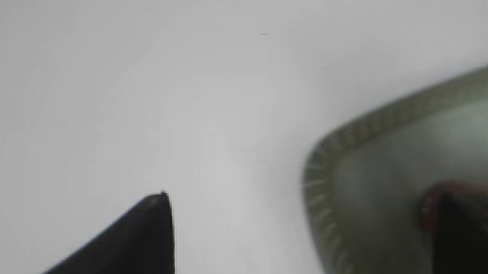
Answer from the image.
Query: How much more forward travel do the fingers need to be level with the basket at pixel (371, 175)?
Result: Approximately 216 millimetres.
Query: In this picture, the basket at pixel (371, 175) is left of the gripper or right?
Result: Right.
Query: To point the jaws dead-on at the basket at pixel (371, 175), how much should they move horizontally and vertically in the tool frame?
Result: 52 millimetres to the right; 103 millimetres down.
